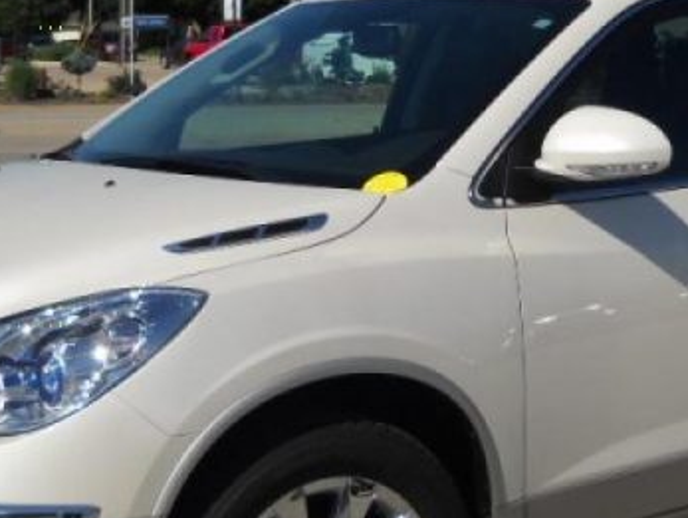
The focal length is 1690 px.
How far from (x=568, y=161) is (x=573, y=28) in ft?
1.75

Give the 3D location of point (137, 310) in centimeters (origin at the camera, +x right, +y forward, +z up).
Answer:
(-43, 353, -11)

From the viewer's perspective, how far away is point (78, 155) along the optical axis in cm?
484

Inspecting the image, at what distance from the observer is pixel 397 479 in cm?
380

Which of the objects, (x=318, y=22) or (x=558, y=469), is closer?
(x=558, y=469)

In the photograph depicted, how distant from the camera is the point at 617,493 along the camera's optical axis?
4224 mm

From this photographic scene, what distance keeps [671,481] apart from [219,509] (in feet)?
4.43

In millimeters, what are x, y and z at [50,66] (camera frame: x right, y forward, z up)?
(-12182, 70934, 8009)

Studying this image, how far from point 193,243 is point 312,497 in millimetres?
612

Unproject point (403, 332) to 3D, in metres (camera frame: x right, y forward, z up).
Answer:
(0.13, 3.77, -0.16)

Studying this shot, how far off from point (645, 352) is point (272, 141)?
47.1 inches

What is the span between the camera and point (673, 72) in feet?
14.9

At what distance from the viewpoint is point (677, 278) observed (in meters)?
4.25

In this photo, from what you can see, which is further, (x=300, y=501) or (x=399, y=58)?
(x=399, y=58)

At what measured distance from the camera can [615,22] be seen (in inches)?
173

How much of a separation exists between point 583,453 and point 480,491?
289 millimetres

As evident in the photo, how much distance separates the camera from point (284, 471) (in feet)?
11.9

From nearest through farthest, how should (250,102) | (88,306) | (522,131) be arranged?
(88,306), (522,131), (250,102)

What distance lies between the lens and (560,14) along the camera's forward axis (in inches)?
174

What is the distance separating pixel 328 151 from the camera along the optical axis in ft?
14.7

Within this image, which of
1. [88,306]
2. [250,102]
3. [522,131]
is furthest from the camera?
[250,102]

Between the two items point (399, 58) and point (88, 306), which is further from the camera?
point (399, 58)

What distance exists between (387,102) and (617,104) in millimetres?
681
